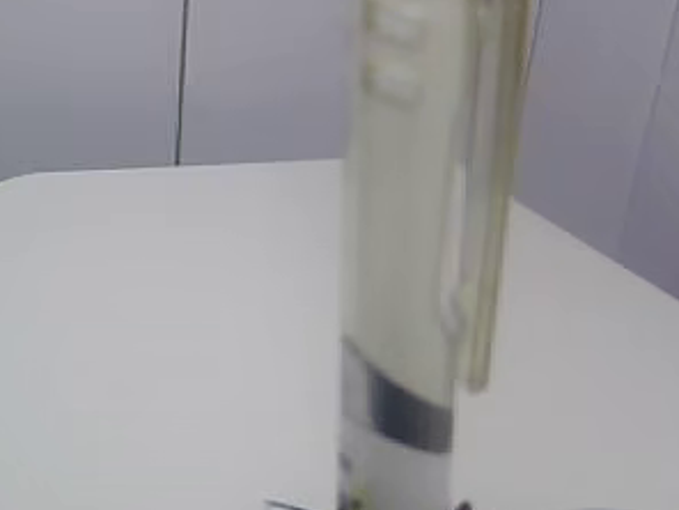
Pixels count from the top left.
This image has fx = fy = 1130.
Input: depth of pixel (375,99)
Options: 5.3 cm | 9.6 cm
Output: 9.6 cm
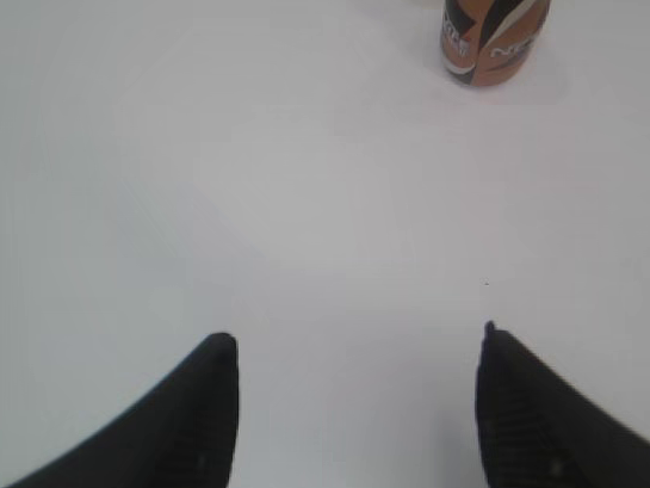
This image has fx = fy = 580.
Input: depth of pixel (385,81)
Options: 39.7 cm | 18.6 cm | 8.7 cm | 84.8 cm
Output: 39.7 cm
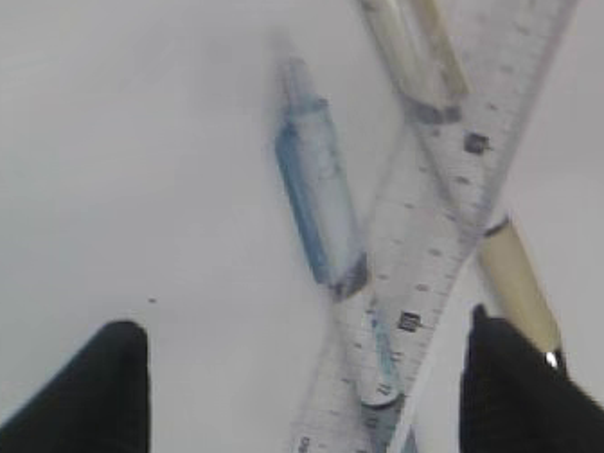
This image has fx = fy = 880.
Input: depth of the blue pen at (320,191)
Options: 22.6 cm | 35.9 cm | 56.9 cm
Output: 22.6 cm
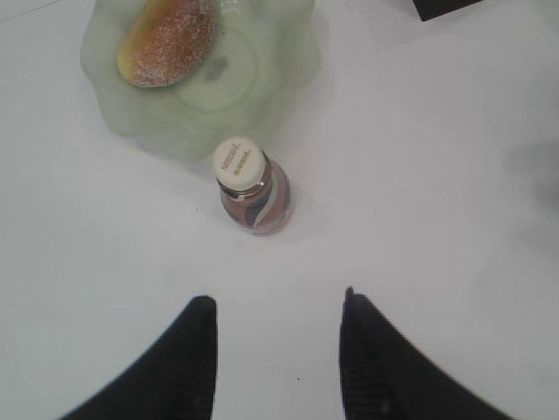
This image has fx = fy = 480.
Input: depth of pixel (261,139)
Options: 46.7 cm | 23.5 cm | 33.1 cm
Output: 46.7 cm
